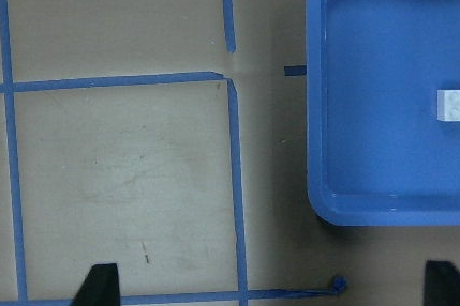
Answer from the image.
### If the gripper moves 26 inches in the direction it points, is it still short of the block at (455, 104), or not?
No.

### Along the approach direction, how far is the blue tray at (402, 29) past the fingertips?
Approx. 37.6 centimetres.

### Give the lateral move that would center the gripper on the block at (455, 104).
Right 20.8 centimetres.

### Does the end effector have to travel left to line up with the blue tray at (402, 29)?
No.

